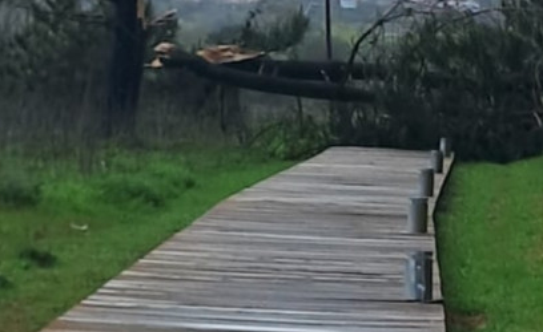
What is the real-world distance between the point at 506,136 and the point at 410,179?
616 centimetres

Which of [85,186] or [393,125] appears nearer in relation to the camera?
[85,186]

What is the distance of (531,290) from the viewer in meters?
10.6

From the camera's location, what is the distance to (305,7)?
30507 millimetres

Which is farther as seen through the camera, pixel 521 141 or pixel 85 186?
pixel 521 141

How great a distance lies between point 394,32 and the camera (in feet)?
81.4

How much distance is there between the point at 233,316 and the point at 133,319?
1.67ft

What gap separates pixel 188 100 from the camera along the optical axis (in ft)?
94.9

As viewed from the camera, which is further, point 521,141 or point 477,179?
point 521,141

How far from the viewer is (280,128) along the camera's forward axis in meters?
25.4

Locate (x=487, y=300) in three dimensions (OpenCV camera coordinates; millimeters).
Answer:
(1265, 790, 10196)

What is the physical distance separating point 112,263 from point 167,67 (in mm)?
14832

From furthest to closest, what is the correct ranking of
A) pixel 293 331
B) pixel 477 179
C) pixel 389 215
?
1. pixel 477 179
2. pixel 389 215
3. pixel 293 331

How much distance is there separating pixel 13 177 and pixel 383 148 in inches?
312

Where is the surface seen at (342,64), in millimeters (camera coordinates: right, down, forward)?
(1058, -1513, 25889)

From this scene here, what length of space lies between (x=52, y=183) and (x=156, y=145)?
807 cm

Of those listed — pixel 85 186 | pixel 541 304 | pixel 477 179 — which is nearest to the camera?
pixel 541 304

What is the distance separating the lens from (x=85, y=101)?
2778 centimetres

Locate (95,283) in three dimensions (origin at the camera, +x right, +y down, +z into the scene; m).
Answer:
(-1.11, 0.74, 10.92)

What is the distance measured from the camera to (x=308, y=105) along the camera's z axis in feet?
86.3

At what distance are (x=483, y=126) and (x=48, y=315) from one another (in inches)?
577

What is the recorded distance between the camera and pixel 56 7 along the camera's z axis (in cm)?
2951

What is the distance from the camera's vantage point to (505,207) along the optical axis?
1637 cm
